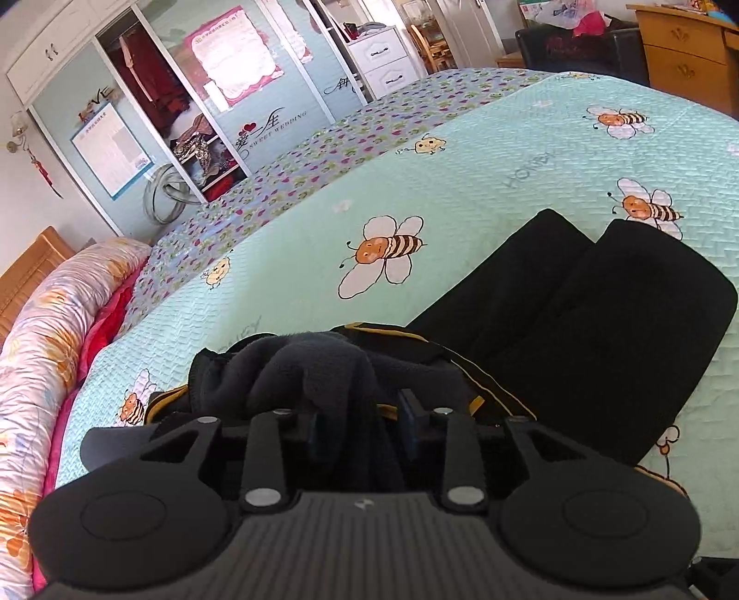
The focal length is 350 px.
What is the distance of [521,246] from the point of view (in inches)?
13.26

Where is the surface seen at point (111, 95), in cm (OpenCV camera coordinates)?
(-166.6, -144.6, 144.1)

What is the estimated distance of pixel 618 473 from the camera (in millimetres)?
54

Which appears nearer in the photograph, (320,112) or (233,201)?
(233,201)

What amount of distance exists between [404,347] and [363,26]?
8.334 feet

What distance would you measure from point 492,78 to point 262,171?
965mm

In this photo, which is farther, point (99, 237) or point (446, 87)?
point (99, 237)

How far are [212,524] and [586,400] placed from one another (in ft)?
0.850

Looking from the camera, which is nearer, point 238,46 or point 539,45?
point 539,45

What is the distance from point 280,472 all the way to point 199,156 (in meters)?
2.490

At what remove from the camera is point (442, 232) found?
470 millimetres

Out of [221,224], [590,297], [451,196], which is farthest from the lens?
[221,224]

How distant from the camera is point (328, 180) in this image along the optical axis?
0.849m

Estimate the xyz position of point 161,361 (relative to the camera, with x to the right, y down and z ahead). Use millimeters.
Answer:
(-405, 97, 601)

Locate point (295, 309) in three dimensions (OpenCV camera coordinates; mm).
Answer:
(-100, -5, 505)

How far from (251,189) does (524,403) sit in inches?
46.62

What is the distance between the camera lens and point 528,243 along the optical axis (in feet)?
1.096

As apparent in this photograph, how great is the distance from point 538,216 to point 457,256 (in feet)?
0.389

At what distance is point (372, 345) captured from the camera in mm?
213

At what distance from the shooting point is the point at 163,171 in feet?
6.233

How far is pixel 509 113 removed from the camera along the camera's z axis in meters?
0.665

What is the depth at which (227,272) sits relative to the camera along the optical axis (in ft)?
2.371

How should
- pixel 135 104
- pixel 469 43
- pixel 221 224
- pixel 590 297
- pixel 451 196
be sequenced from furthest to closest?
pixel 469 43
pixel 135 104
pixel 221 224
pixel 451 196
pixel 590 297
